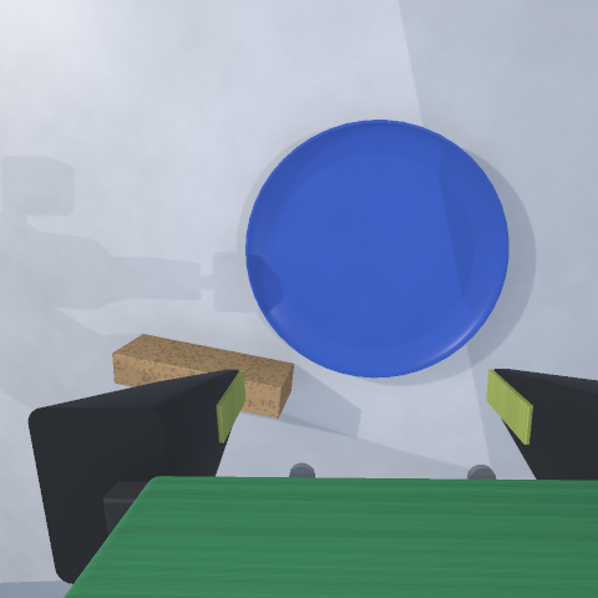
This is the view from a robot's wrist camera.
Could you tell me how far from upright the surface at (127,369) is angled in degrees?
90°
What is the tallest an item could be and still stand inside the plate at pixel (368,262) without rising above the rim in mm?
10 mm
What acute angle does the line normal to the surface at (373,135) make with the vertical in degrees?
29°
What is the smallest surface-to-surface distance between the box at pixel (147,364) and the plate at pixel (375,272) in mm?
18 mm
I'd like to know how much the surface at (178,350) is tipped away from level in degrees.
90°
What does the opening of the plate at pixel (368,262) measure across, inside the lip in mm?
178 mm
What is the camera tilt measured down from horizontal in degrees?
68°
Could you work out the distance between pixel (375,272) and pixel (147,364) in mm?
188 mm
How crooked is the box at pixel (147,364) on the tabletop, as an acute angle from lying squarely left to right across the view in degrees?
6°
